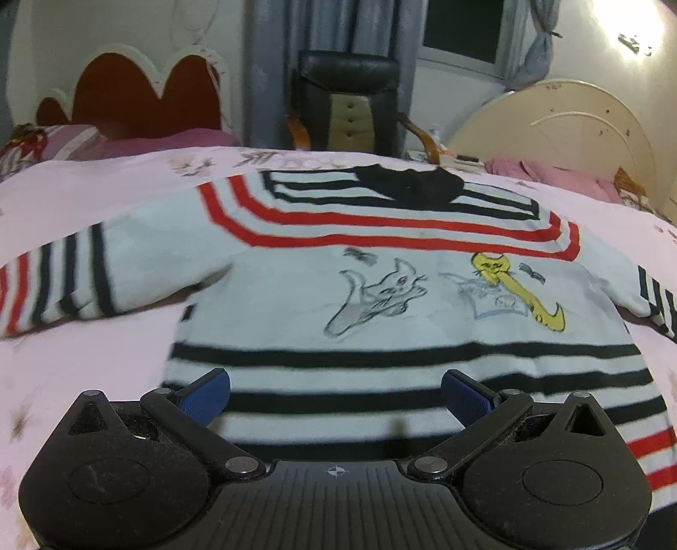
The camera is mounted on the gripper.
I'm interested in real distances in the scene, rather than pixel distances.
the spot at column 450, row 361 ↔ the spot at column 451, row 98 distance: 1701 mm
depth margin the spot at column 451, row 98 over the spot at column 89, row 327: 1267 mm
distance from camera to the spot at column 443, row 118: 1545 mm
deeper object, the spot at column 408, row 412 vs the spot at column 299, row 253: The spot at column 299, row 253
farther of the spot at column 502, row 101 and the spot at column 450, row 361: The spot at column 502, row 101
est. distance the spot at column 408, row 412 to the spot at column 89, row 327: 256 mm
